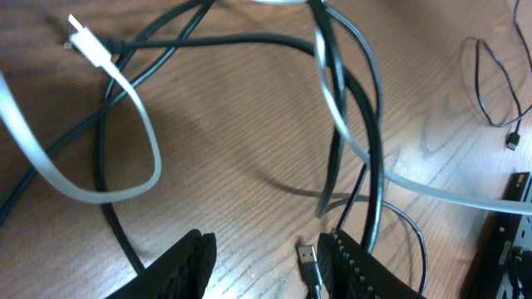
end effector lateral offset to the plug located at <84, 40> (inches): 4.2 left
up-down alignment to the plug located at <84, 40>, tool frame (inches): 2.4 up
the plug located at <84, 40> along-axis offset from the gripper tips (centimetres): 9.6
